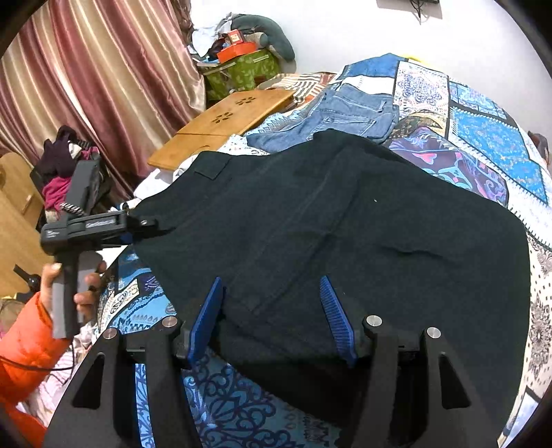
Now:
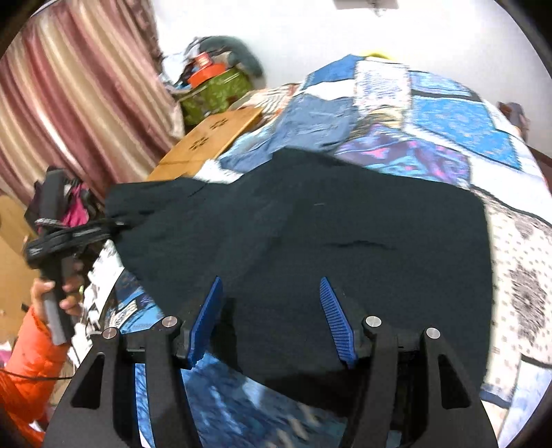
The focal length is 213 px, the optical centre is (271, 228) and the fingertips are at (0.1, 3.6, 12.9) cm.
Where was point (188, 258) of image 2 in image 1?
[204, 245]
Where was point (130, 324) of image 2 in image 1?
[130, 312]
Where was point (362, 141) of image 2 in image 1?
[410, 141]
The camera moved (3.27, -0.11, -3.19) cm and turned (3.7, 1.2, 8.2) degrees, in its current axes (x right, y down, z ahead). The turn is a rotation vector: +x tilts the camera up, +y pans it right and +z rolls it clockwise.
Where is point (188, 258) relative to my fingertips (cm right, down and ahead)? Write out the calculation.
Same point in image 1: (204, 245)
Lens distortion: too large to triangulate
Estimated depth ≈ 17.9 cm
Right of the camera ≈ -7.3 cm
Down from the camera ≈ 2.7 cm
Offset = (right, down, depth) - fingertips = (-7.3, 2.7, 17.9) - (0.1, 3.6, 12.9) = (-7.4, -0.9, 5.0) cm
Would the fingertips close on that exact spot? no
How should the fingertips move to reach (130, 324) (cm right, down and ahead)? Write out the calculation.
Same point in image 1: (130, 312)
Lens distortion: too large to triangulate
Estimated depth ≈ 16.6 cm
Right of the camera ≈ -14.4 cm
Down from the camera ≈ 9.8 cm
Offset = (right, down, depth) - fingertips = (-14.4, 9.8, 16.6) - (0.1, 3.6, 12.9) = (-14.5, 6.2, 3.7) cm
Would the fingertips close on that exact spot? no
